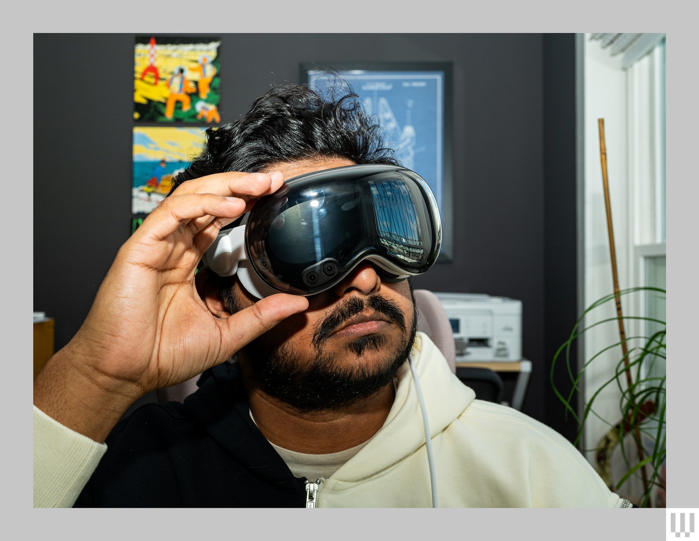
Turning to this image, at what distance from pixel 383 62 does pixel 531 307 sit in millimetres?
1754

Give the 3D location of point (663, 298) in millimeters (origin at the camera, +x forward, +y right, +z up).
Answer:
(2037, 1252, -110)

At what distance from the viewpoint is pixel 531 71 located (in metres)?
3.12

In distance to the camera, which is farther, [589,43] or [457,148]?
[457,148]

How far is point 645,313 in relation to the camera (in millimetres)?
2283

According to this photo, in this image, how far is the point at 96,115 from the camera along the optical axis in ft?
10.4

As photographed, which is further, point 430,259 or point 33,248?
point 33,248

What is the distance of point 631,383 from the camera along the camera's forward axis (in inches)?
80.4

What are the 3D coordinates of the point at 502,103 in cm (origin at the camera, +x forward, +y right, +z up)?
(313, 94, 102)

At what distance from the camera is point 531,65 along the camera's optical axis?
3.12m

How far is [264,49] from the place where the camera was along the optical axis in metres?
3.16

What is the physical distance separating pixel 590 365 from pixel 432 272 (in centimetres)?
109

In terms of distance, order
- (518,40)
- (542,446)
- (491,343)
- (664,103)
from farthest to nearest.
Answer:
(518,40) → (491,343) → (664,103) → (542,446)

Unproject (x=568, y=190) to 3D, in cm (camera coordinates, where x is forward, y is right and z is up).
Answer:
(268, 114, 42)

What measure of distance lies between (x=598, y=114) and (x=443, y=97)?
98 centimetres

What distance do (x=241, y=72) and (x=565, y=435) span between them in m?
2.82

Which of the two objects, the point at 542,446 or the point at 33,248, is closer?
the point at 542,446

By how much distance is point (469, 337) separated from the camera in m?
2.56

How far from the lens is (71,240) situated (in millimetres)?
3199

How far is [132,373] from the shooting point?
0.75 meters

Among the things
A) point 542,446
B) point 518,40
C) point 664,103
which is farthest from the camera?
point 518,40

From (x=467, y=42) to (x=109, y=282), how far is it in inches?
117

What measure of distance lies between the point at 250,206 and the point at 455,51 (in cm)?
271
